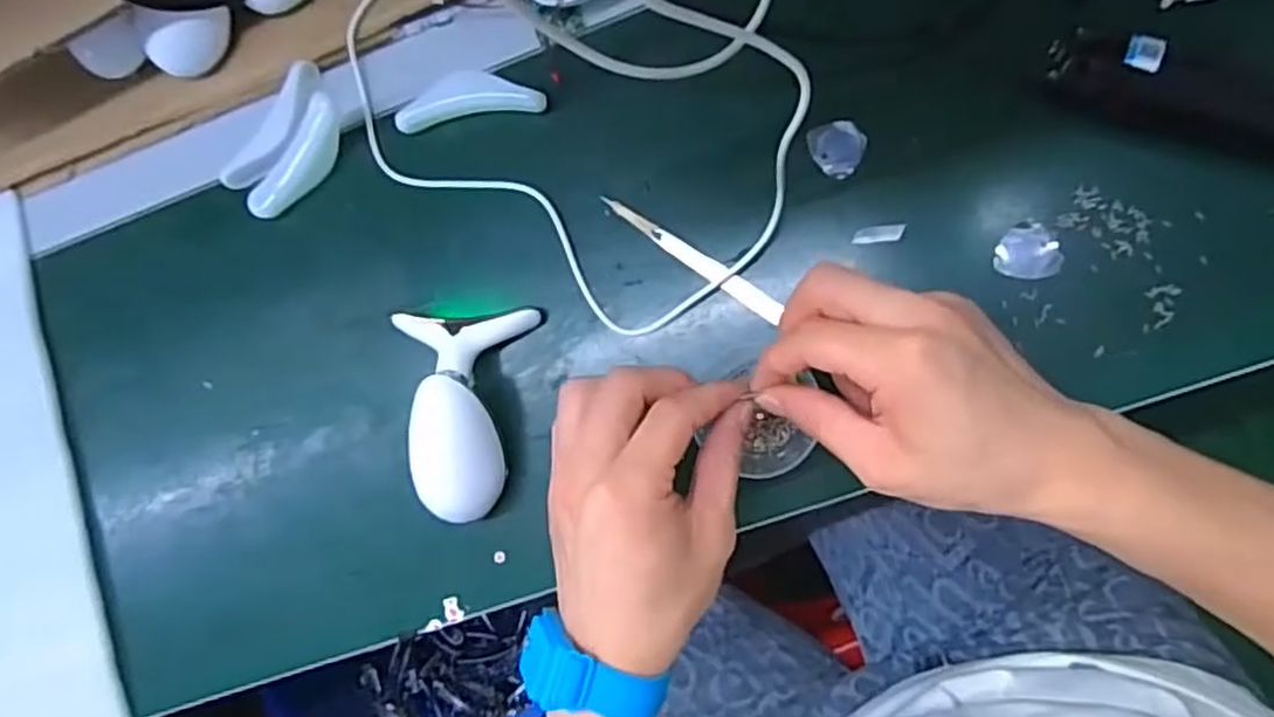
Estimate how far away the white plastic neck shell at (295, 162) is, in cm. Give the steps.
Edge pixels: (331, 97), (254, 216)
Physical span: about 8.5 cm
Apparent span = sqrt((331 - 254)^2 + (216 - 97)^2) = 142 px
Focal length: about 790 px
Distance = focal length * physical span / apparent span = 790 * 8.5 / 142 = 47.3 cm
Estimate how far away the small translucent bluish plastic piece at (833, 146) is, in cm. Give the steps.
Edge pixels: (806, 143), (867, 143)
Physical span: about 3.4 cm
Apparent span = 867 - 806 = 61 px
Distance = focal length * physical span / apparent span = 790 * 3.4 / 61 = 44.0 cm
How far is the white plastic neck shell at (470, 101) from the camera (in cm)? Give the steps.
Edge pixels: (394, 119), (545, 94)
Physical span: about 8.9 cm
Apparent span = sqrt((545 - 394)^2 + (119 - 94)^2) = 153 px
Distance = focal length * physical span / apparent span = 790 * 8.9 / 153 = 46.0 cm
